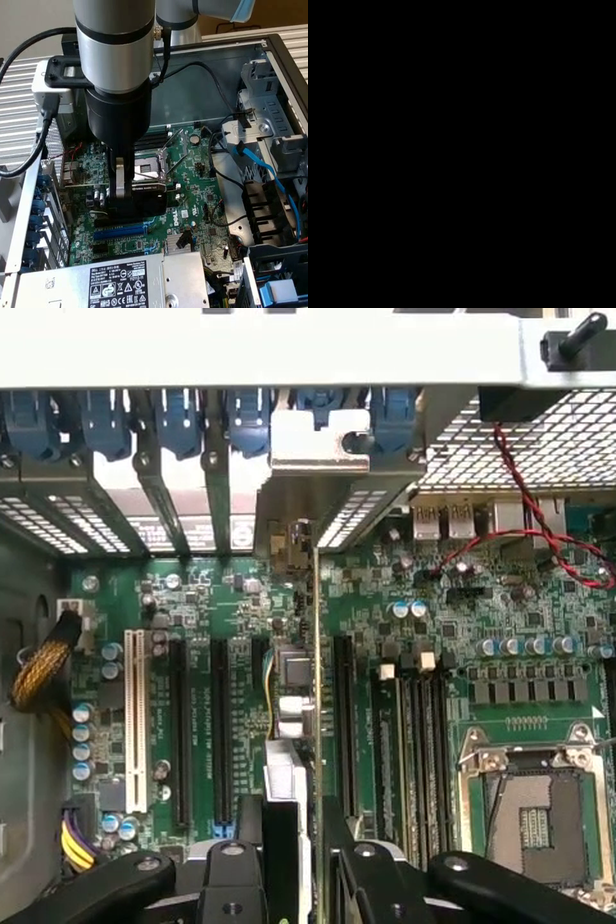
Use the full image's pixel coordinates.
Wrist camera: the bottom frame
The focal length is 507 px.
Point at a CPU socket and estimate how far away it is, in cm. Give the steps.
Location: (535, 809)
Endpoints: (459, 823), (607, 815)
Span in the image = √((607 - 459)² + (823 - 815)²) = 148 px
Physical span ≈ 7.6 cm
Distance from the camera = focal length × physical span / span in the image = 507 × 7.6 / 148 = 26.0 cm
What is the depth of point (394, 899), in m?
0.080
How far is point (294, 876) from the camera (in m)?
0.114
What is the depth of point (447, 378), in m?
0.112
